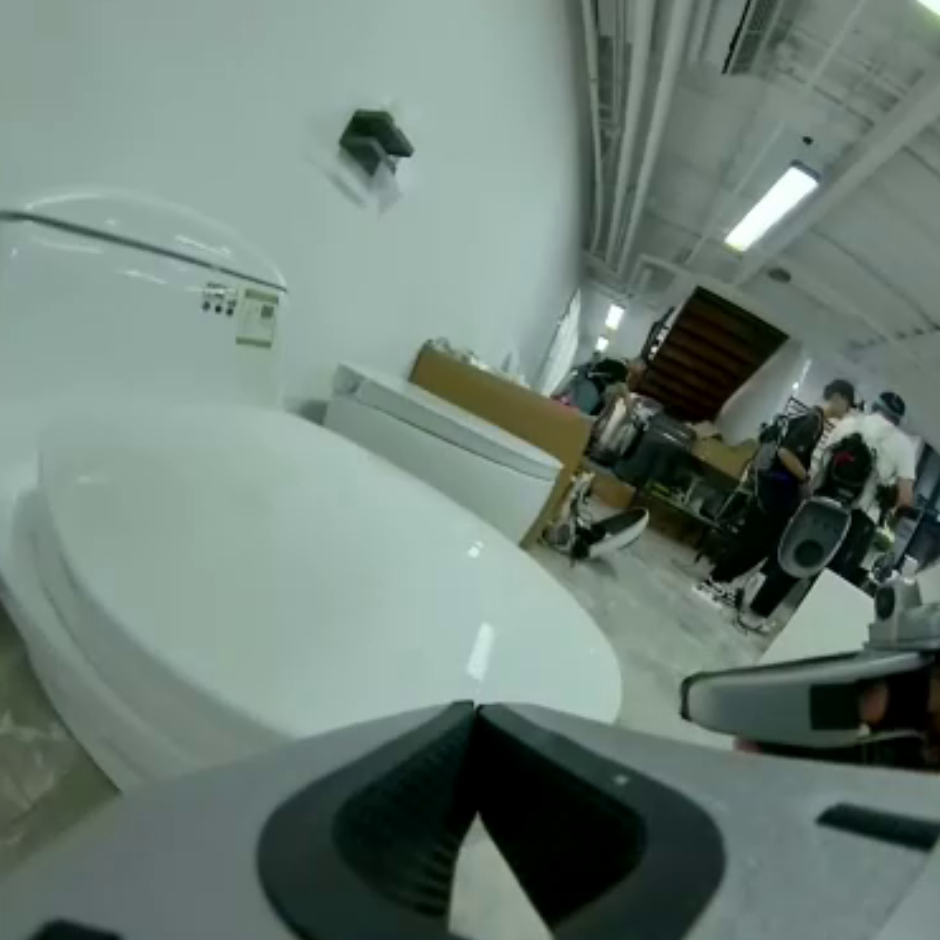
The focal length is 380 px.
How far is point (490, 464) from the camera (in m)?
0.911
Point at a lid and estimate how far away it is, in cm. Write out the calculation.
Location: (391, 393)
Endpoints: (338, 373), (559, 468)
Size in the image = √((559 - 338)² + (468 - 373)²) = 241 px
Real size ≈ 63.9 cm
Distance = focal length × real size / size in the image = 380 × 63.9 / 241 = 100.8 cm
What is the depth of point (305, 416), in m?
1.087
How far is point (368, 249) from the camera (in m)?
0.956
